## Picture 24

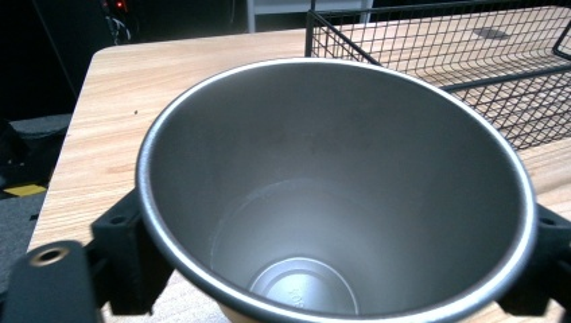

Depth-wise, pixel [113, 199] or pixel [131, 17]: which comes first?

pixel [113, 199]

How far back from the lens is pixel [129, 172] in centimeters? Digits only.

21.5

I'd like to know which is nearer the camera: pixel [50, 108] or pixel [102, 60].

pixel [102, 60]

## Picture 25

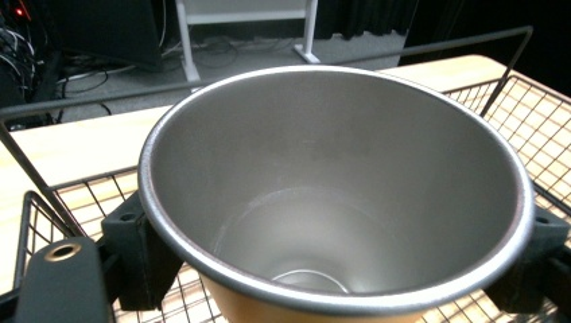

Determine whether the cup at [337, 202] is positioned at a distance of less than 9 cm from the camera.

nope

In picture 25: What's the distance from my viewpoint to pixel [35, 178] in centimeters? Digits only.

13.3

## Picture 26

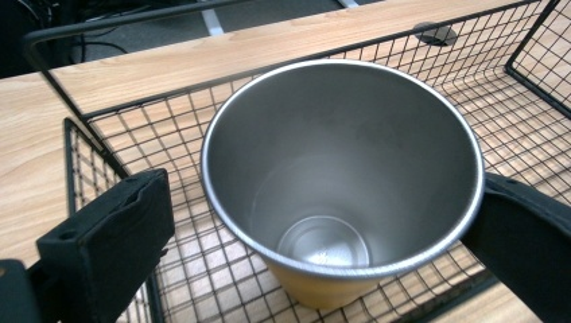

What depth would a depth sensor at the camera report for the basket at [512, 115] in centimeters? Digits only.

25.8

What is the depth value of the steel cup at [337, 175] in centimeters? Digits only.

14.3

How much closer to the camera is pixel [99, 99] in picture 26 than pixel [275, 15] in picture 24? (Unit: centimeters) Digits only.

176.5

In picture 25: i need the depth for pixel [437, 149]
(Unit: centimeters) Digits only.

8.3

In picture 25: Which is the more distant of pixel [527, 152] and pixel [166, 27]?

pixel [166, 27]

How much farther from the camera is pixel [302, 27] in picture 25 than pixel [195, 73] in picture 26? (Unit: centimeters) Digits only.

179.1

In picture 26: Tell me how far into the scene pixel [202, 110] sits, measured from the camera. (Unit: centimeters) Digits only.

25.8

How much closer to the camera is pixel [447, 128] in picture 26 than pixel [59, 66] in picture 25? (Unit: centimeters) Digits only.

135.5

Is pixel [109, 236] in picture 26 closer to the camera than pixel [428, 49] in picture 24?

yep

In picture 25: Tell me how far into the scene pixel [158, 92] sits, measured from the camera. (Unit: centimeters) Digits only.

13.6

